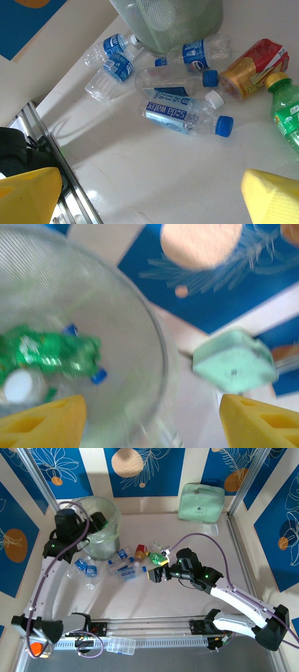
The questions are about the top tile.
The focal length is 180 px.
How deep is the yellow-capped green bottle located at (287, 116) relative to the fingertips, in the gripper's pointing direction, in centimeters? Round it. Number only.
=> 14
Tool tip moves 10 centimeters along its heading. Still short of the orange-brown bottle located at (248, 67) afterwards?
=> yep
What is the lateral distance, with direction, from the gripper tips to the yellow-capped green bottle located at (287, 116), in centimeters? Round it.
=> 17 right
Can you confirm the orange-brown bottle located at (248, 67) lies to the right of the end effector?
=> yep
